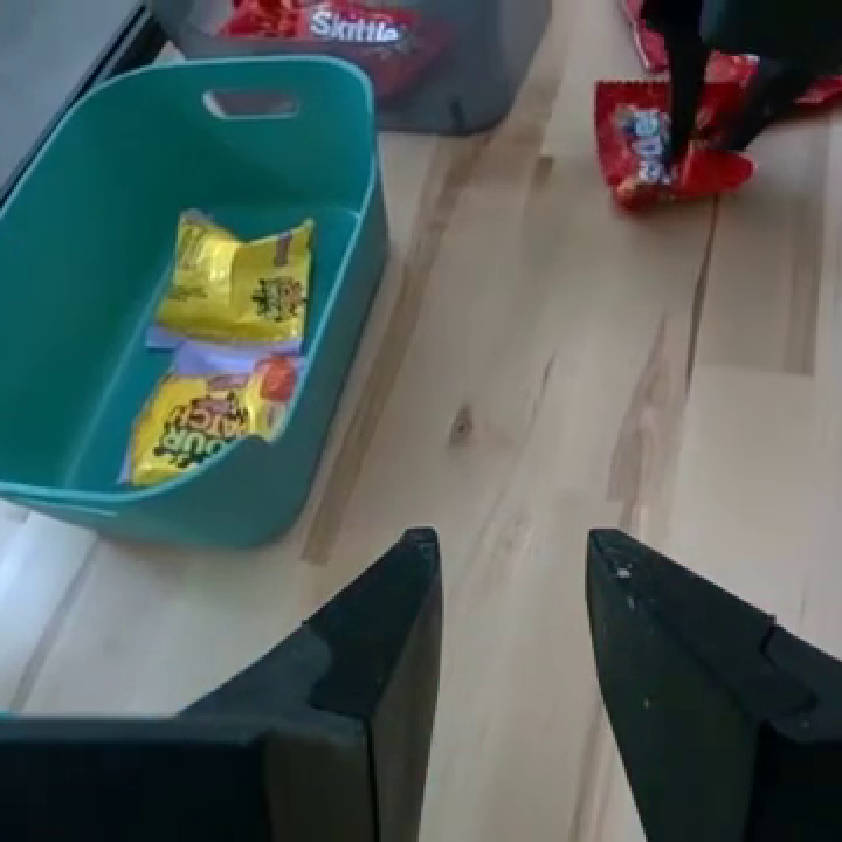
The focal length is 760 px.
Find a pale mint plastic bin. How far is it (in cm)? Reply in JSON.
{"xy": [31, 370], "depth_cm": 31.8}
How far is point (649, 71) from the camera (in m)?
0.385
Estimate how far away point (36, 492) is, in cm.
23.1
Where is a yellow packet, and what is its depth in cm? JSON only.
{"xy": [235, 302], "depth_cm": 33.3}
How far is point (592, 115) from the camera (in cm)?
37.8
